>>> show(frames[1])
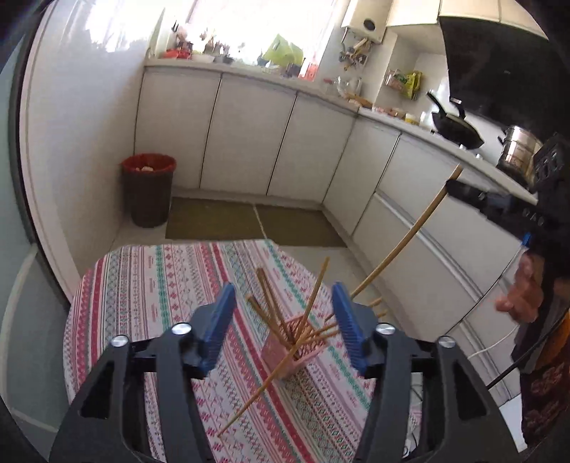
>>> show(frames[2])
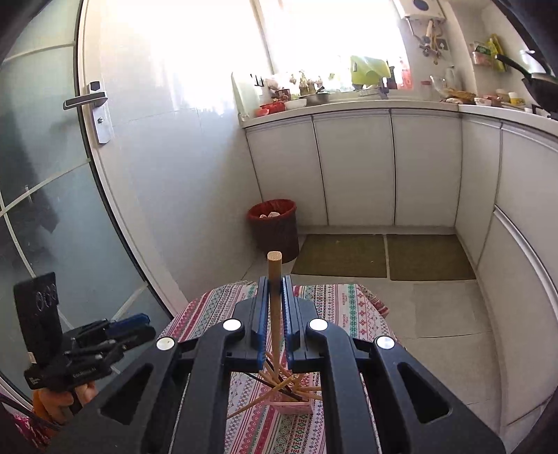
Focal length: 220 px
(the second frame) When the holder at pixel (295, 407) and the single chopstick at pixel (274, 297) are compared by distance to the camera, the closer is the single chopstick.
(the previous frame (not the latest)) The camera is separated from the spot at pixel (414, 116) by 116.4 cm.
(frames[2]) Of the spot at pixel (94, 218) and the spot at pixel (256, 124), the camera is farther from the spot at pixel (256, 124).
